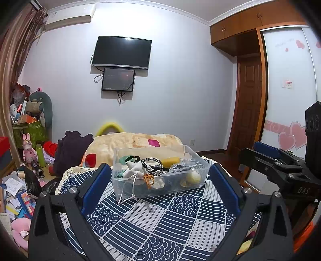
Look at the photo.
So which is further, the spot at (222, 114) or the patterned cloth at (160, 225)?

The spot at (222, 114).

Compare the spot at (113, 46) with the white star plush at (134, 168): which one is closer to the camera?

The white star plush at (134, 168).

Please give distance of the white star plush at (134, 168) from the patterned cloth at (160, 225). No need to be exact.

14 centimeters.

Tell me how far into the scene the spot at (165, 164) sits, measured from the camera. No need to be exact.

39 centimeters.

